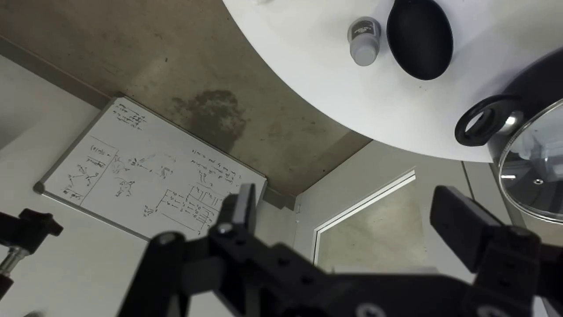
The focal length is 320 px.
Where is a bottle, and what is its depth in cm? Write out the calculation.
Pixel: (364, 30)
Edge pixels: (349, 41), (379, 41)
Size in pixels = 379 - 349 = 30 px
Real size ≈ 3.7 cm
Depth = focal length * real size / size in pixels = 320 * 3.7 / 30 = 39.5 cm
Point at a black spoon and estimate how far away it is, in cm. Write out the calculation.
Pixel: (419, 30)
Edge pixels: (388, 40), (452, 40)
Size in pixels = 452 - 388 = 64 px
Real size ≈ 7.8 cm
Depth = focal length * real size / size in pixels = 320 * 7.8 / 64 = 39.0 cm
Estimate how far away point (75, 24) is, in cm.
145.4
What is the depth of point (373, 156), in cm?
148.9
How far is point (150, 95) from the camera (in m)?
1.67
